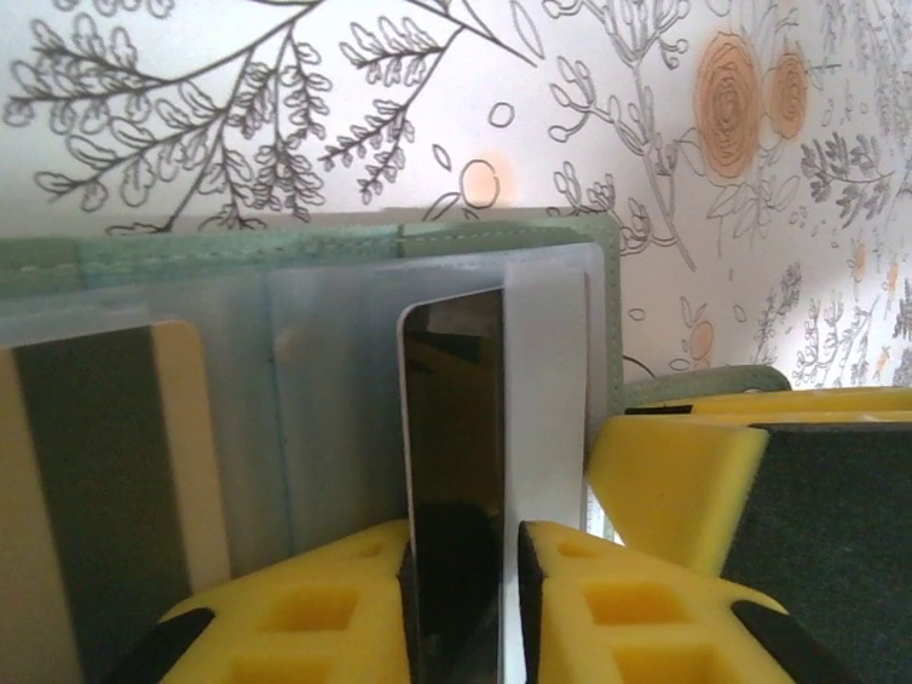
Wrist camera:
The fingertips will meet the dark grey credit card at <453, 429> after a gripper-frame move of 0.3 centimetres to the left, 2.3 centimetres up and 0.1 centimetres forward.
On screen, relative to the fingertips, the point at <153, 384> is higher.
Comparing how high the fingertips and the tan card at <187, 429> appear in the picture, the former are lower.
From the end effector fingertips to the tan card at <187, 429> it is 5.0 centimetres.
